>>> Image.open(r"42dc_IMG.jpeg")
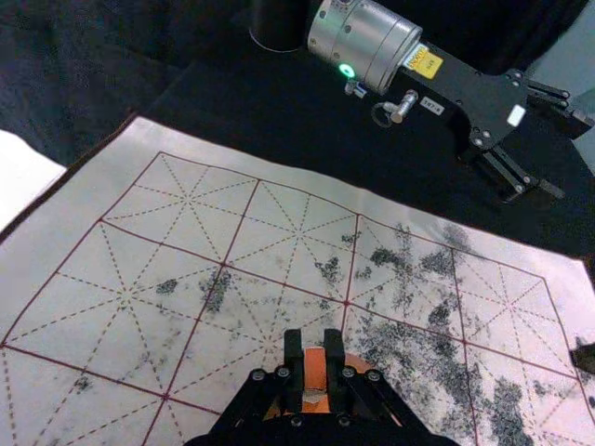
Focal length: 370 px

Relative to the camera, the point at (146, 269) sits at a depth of 260 mm.
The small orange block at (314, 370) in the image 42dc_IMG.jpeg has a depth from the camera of 152 mm.
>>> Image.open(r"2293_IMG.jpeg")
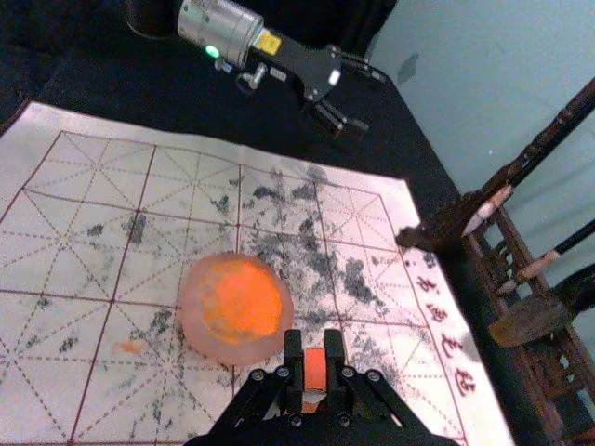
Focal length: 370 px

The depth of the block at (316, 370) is 151 mm.
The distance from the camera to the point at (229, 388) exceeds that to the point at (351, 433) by 170 mm.
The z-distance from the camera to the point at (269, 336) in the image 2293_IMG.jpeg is 301 mm.
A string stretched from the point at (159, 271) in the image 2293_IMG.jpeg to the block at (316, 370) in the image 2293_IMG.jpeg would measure 210 mm.
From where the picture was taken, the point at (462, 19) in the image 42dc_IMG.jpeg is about 730 mm away.
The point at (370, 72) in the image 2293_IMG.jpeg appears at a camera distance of 413 mm.
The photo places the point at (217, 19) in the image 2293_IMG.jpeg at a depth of 361 mm.
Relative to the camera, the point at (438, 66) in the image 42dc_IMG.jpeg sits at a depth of 275 mm.
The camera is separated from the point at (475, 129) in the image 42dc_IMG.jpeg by 260 mm.
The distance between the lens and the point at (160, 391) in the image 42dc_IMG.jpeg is 212 mm.
